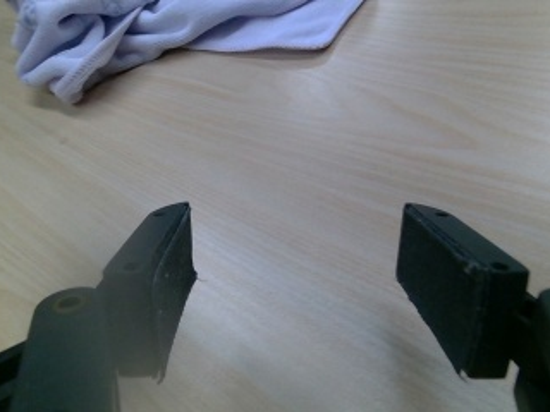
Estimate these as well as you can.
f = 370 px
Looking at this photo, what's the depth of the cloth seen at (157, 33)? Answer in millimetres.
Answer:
258 mm
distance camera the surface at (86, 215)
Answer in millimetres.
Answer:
182 mm
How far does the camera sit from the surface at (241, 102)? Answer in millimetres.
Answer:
218 mm
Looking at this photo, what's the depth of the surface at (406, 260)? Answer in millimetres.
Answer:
91 mm
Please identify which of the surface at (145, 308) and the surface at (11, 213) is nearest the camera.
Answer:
the surface at (145, 308)
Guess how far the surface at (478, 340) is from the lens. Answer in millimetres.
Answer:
68 mm
